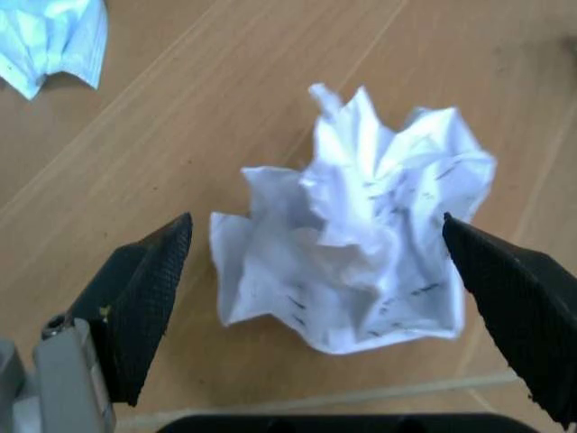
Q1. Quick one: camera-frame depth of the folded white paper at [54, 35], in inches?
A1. The depth is 9.4 inches.

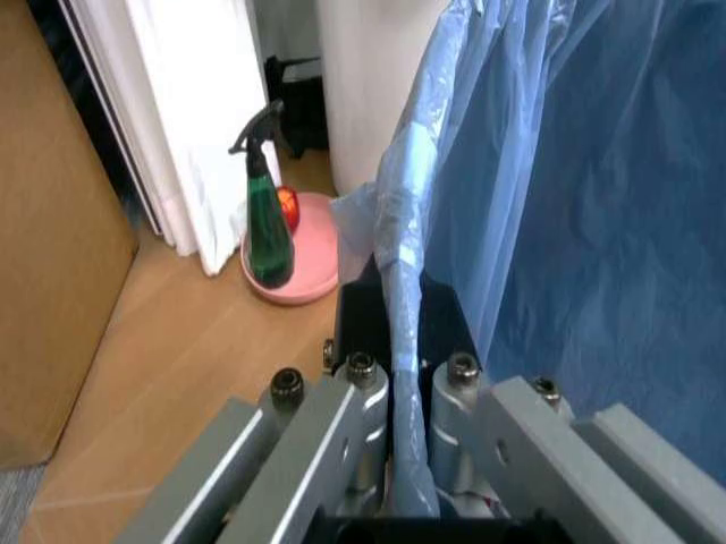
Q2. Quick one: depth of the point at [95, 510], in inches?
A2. The depth is 17.9 inches.

